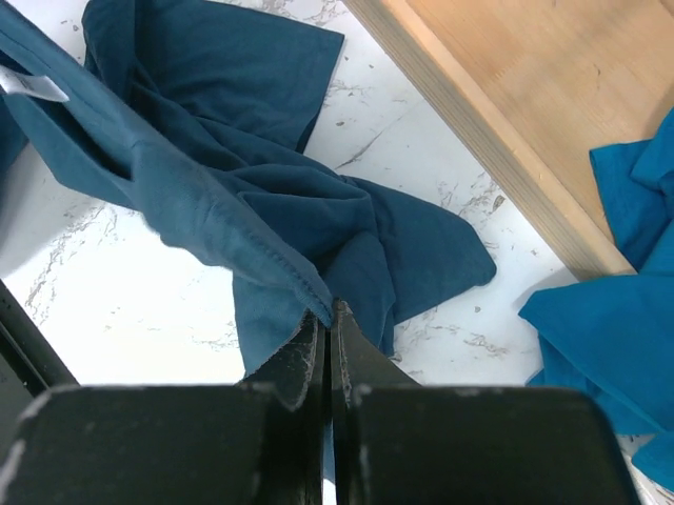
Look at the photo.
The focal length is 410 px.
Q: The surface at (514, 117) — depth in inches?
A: 14.2 in from the camera.
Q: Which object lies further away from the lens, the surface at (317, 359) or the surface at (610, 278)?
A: It's the surface at (610, 278).
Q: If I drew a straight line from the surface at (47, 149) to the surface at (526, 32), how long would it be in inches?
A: It comes to 15.7 in.
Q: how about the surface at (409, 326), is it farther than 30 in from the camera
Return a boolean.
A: false
